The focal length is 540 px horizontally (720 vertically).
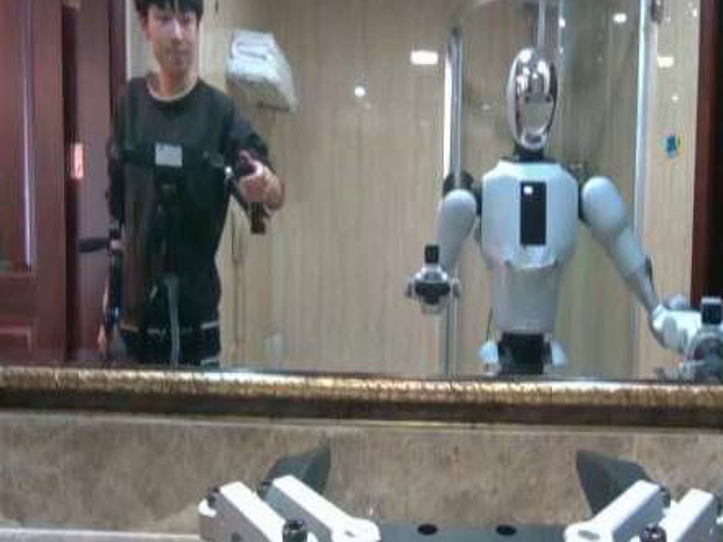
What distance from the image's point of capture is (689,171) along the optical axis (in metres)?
1.37

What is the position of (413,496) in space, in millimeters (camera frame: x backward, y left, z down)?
(-596, -61, 192)

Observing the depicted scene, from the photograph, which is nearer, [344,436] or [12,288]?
[344,436]

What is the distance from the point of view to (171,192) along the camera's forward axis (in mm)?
1214

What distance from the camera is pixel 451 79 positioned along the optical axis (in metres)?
2.02

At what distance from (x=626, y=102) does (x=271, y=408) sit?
159.0 cm

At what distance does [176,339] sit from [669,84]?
56.05 inches

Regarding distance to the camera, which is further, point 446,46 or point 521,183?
point 446,46

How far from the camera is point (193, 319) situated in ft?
4.05

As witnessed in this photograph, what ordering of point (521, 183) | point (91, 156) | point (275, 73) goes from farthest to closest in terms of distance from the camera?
point (275, 73) → point (91, 156) → point (521, 183)

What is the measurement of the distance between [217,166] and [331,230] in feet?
2.53

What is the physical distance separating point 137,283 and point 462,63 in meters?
1.32

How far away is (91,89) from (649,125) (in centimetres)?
161.7

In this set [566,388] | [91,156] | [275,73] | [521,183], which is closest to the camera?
[566,388]

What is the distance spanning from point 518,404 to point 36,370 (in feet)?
1.78

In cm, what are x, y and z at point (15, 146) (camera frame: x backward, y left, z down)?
(-206.1, 120.2, -32.5)

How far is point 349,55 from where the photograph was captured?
203.3cm

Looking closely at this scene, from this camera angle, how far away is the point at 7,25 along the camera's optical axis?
6.823 feet

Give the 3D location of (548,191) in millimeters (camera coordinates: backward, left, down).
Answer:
(-1121, -408, -128)

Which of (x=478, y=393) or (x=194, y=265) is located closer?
(x=478, y=393)

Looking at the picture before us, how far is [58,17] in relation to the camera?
2.06 meters

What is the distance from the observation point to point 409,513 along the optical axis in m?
0.59

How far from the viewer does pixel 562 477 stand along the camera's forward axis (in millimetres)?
581
